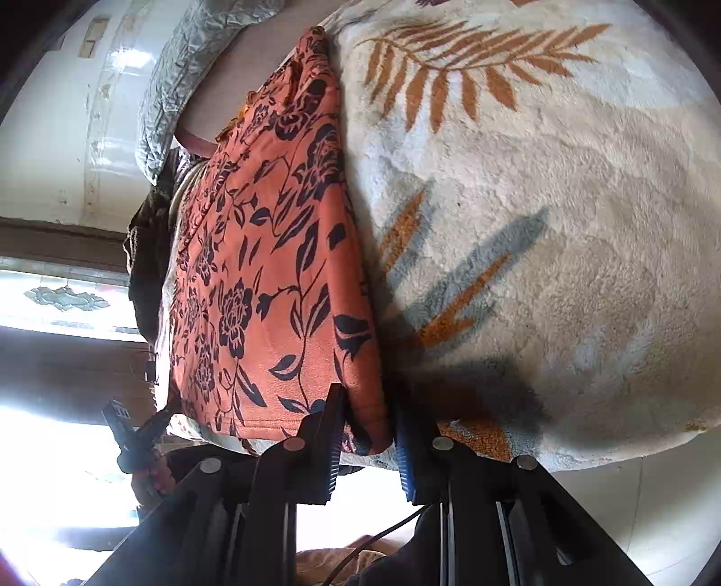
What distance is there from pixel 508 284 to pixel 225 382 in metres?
0.242

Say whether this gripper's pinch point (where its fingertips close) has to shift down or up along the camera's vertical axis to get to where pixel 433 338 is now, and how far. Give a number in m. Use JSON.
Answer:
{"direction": "up", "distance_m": 0.029}

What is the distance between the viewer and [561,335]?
0.070 metres

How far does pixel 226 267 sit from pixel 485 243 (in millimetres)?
255

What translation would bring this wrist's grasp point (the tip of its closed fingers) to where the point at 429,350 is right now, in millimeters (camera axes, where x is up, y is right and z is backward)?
(24, 23, 25)

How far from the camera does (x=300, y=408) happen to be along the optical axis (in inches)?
6.32

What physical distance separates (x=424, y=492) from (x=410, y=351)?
0.056m

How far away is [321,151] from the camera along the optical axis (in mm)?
153

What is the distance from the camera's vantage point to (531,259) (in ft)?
0.245

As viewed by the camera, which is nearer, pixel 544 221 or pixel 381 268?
pixel 544 221

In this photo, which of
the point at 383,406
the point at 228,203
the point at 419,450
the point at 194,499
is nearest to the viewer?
the point at 194,499

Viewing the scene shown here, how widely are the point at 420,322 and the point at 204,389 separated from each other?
0.950 ft

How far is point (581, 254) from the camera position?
6.3 centimetres

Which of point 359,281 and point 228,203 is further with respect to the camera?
point 228,203

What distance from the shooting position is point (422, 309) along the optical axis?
104mm

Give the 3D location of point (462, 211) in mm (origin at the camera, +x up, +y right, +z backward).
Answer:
(39, 36, -93)

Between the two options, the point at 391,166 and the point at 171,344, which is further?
the point at 171,344

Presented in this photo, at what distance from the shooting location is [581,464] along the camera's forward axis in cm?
6.4

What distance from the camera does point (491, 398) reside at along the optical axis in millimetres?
88

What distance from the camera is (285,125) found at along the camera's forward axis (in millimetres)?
197

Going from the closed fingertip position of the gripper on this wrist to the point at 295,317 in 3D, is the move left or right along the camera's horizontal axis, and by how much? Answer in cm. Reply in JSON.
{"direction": "left", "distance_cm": 4.1}

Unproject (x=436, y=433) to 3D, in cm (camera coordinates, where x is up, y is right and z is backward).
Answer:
(-3.9, 2.4, -8.7)

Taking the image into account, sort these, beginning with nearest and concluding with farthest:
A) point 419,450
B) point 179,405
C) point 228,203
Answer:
point 419,450 < point 228,203 < point 179,405

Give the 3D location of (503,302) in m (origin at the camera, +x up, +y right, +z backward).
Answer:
(0.005, 0.045, -0.083)

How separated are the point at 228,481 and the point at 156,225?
0.991 meters

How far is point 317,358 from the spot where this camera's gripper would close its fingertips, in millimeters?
36

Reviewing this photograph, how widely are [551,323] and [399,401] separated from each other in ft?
0.206
